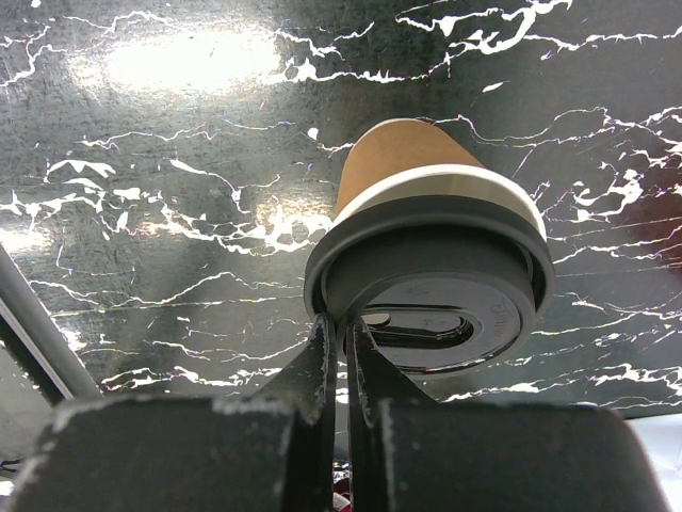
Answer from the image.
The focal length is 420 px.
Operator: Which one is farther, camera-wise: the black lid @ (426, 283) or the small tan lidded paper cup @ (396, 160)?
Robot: the small tan lidded paper cup
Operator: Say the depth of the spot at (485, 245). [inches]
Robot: 5.0 in
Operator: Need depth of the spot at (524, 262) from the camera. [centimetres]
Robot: 13.6 cm
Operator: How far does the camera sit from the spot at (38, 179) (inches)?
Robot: 9.0 in
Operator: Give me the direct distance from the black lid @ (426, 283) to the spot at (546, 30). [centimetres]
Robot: 15.4 cm
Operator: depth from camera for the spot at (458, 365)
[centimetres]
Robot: 16.6 cm
